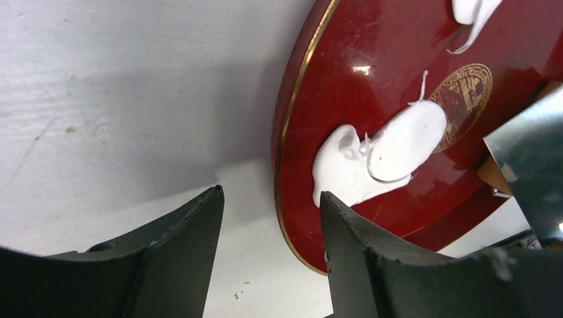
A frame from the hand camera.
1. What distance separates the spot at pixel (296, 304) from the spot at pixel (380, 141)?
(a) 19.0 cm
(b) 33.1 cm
a
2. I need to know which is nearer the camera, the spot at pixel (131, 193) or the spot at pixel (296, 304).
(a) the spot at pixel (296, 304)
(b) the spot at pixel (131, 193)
b
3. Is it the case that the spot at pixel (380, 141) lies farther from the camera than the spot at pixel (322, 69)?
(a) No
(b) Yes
b
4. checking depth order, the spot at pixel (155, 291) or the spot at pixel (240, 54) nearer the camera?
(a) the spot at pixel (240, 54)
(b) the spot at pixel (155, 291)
b
